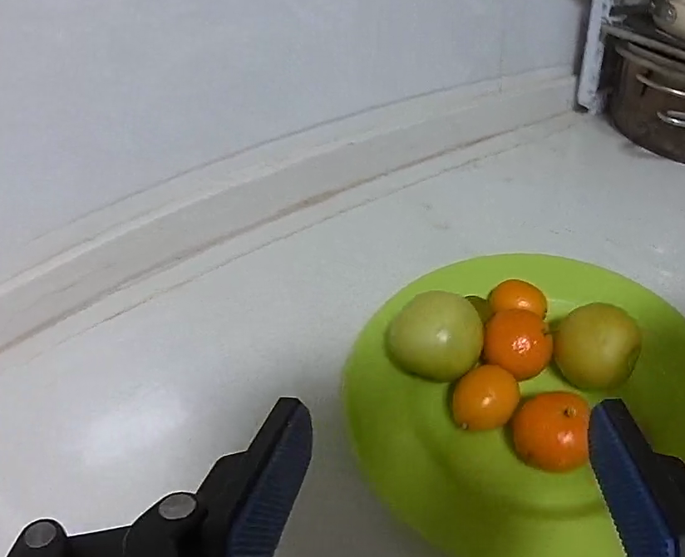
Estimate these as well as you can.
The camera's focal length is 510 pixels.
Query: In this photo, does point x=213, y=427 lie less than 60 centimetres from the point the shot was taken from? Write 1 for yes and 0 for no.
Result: 1
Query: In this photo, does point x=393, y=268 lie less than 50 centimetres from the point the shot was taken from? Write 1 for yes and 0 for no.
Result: 1
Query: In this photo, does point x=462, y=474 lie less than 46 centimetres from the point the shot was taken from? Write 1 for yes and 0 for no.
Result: 1
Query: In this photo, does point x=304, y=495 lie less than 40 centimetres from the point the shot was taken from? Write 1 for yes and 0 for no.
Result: 1
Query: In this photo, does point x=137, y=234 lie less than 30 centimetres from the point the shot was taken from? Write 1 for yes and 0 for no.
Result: 0
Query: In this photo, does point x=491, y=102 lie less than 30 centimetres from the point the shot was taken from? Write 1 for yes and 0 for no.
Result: 0
